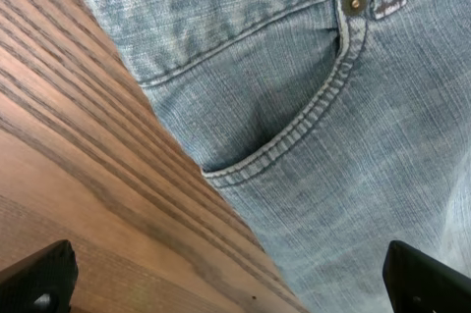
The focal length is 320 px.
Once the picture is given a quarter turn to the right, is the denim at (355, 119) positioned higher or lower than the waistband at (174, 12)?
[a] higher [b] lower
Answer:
[b]
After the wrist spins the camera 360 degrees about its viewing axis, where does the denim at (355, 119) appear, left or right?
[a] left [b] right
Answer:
[b]
